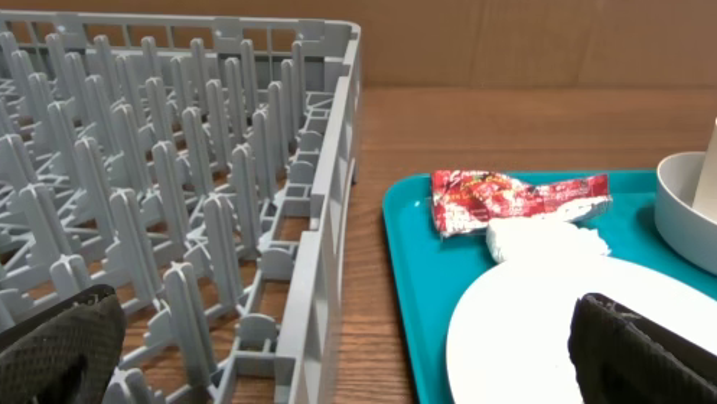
- Is the white plate or is the crinkled red wrapper the farther one from the camera?
- The crinkled red wrapper
- Length of the white tissue (inches)?
- About 3.2 inches
